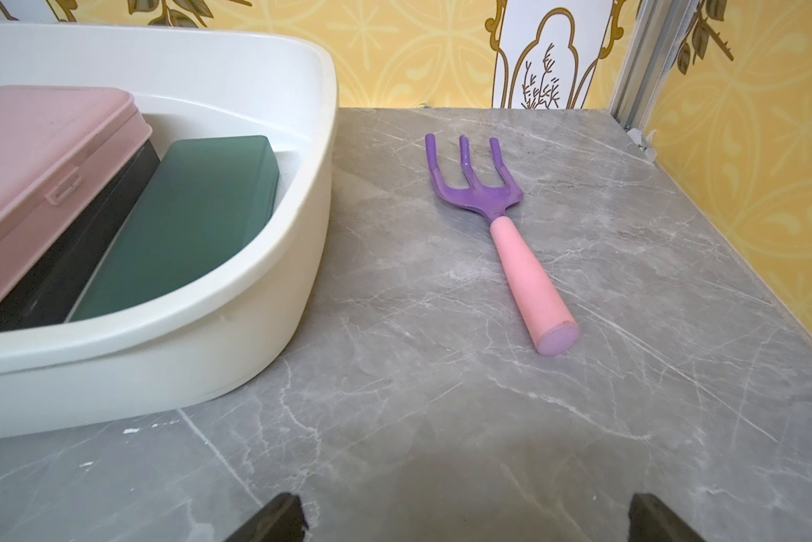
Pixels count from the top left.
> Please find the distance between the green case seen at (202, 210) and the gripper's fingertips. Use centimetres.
22.8
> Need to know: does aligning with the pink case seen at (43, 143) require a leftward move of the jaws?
Yes.
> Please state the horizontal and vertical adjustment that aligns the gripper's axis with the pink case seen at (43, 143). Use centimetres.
23.5 left, 7.9 up
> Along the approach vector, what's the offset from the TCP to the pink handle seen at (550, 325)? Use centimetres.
10.6
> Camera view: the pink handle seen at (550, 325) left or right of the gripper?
right
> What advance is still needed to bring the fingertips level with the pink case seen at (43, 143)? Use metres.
0.151
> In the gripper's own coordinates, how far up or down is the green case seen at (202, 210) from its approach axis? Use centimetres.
4.4 up
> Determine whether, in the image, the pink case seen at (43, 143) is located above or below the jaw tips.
Above.
